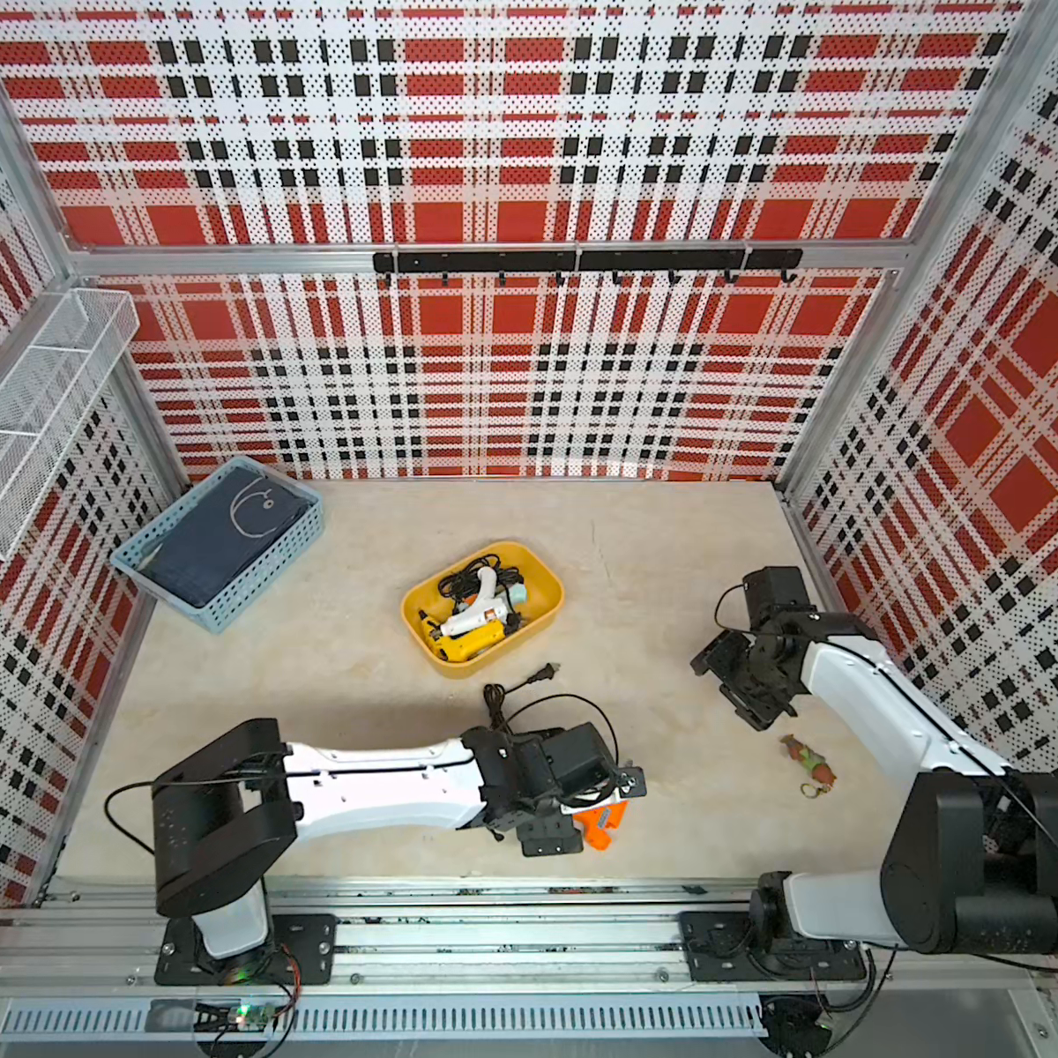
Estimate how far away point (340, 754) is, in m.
0.494
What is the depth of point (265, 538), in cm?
104.5
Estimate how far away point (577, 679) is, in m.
0.976
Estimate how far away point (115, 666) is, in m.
1.052
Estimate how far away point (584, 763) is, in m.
0.600
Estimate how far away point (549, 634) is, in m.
1.029
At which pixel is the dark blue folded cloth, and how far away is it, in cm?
(246, 510), 109.3 cm
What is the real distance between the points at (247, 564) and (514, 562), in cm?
42.8
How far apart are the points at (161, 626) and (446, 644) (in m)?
0.470
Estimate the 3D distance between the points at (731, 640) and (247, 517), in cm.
76.8
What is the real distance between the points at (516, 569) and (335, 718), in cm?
36.4
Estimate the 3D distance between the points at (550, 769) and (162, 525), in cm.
79.8
